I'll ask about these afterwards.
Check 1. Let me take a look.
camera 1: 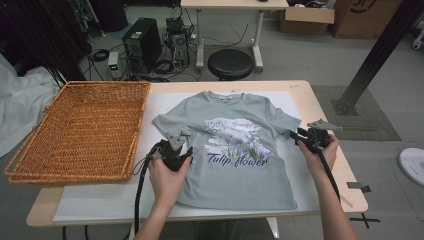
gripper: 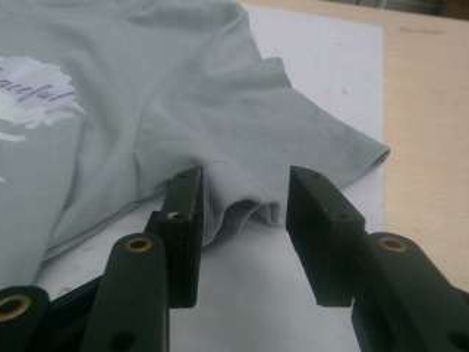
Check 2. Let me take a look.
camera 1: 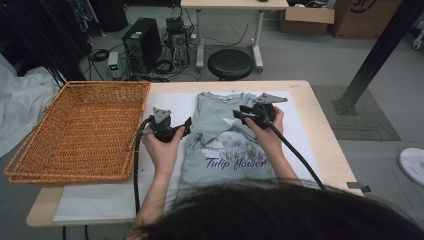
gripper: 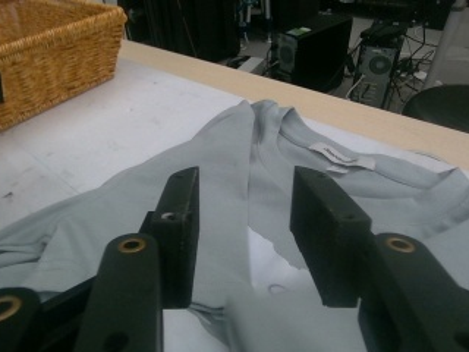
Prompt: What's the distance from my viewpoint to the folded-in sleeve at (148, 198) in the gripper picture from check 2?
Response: ~0.238 meters

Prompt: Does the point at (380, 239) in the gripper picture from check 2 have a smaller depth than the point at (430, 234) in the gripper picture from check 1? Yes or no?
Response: yes

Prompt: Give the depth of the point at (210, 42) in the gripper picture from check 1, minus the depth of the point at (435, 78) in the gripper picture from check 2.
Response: -1.261 meters

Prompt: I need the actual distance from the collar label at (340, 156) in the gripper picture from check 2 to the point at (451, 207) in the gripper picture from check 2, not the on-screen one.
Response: ~0.087 meters

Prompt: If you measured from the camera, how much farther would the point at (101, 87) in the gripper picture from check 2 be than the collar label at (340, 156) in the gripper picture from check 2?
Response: ~0.142 meters

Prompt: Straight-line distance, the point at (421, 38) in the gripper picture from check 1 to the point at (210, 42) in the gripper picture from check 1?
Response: ~0.220 meters

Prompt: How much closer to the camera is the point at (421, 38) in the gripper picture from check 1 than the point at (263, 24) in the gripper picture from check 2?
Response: 1.919 meters

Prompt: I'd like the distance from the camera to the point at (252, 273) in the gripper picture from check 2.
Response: ~0.201 meters

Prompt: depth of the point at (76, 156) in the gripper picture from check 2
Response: ~0.304 meters

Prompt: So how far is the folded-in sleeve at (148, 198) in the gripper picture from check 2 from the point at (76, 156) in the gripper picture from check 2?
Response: ~0.117 meters

